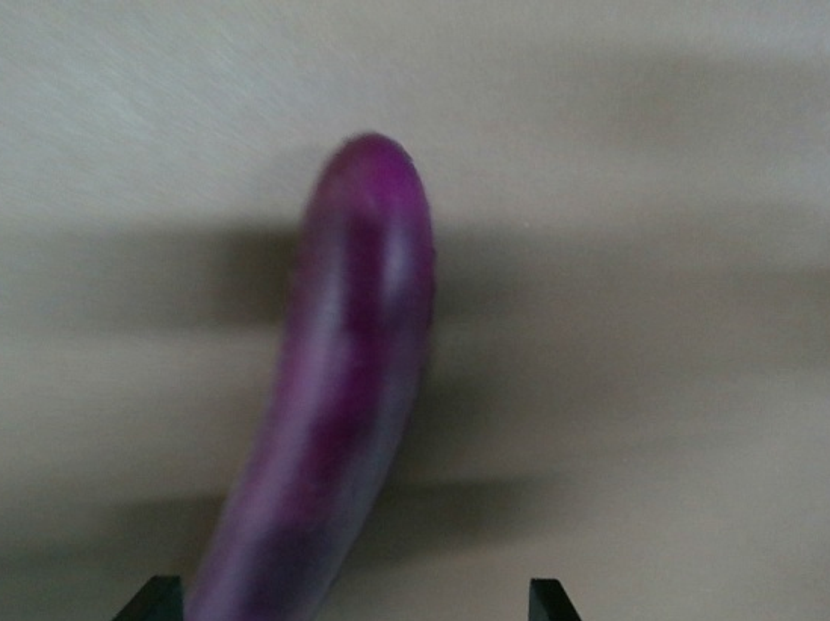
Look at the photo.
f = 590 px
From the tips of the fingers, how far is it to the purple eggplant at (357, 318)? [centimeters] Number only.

7.7

